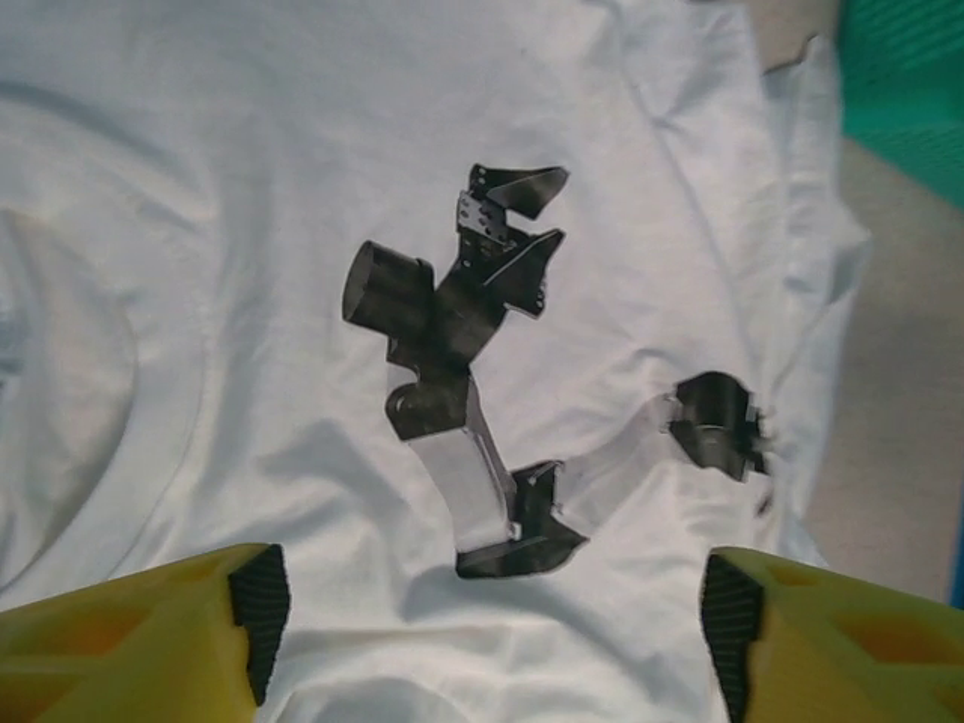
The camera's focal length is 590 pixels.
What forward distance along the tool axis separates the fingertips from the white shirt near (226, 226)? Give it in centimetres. 15.2 cm forward.
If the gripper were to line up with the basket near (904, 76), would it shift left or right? Should be right.
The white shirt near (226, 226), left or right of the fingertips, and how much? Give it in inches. My estimate is 4.0 in to the left.
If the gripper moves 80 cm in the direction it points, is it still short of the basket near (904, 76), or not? no
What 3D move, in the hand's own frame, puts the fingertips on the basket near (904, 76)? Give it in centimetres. You'd move 25.8 cm to the right, 6.7 cm up and 34.3 cm forward.
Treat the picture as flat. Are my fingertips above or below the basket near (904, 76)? In the picture, the fingertips are below the basket near (904, 76).
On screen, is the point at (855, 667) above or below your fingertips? In the photo, the point at (855, 667) is below the fingertips.
